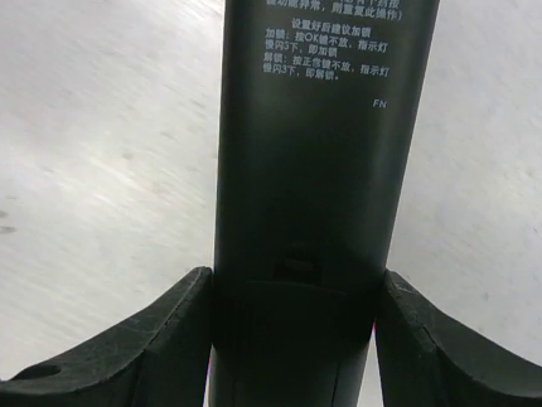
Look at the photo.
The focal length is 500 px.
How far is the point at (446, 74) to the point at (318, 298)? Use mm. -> 142 mm.
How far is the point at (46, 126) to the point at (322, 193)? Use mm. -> 156 mm.
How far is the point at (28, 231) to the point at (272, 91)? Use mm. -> 169 mm.
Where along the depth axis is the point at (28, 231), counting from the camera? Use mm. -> 231 mm.
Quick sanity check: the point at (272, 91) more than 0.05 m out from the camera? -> Yep.
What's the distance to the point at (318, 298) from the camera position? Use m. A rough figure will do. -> 0.12 m.
